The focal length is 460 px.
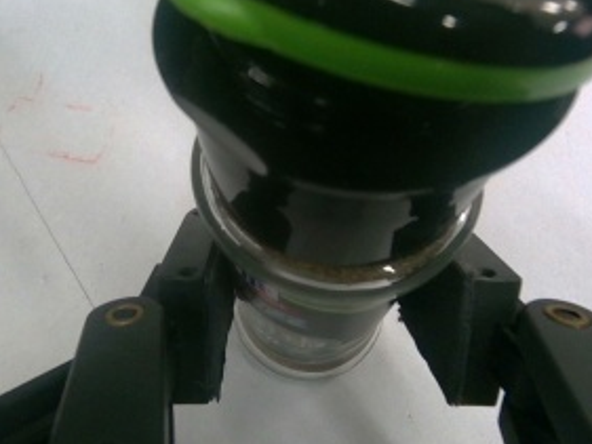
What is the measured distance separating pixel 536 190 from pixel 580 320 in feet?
0.338

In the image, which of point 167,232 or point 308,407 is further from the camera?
point 167,232

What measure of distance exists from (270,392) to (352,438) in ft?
0.080

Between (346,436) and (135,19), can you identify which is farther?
(135,19)

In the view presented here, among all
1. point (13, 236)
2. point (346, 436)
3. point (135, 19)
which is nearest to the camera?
point (346, 436)

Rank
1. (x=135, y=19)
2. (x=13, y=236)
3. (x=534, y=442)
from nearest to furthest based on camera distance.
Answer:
(x=534, y=442)
(x=13, y=236)
(x=135, y=19)

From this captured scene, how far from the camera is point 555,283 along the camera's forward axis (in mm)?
144

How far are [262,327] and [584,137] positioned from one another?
148 millimetres

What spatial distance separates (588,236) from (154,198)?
142 millimetres

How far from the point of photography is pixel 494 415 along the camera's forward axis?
0.410 ft

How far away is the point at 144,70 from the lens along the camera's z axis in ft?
0.585

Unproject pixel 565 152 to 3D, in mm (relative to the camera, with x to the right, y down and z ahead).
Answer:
(96, -25, 167)

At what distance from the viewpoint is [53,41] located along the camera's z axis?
184 mm

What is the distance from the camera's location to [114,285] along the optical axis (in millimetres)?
138

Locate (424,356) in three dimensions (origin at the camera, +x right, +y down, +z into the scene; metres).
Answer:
(0.025, 0.026, 0.090)

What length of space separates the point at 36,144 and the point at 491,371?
0.160m

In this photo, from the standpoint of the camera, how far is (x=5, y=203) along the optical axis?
0.488 feet

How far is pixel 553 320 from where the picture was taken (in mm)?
68

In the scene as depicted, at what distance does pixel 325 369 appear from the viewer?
0.118 metres

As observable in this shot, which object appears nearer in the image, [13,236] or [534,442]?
[534,442]

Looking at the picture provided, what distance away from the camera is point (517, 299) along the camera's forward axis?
7.4 centimetres

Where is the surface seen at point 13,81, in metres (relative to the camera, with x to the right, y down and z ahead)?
(-0.111, -0.056, 0.174)

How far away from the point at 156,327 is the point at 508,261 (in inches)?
4.74
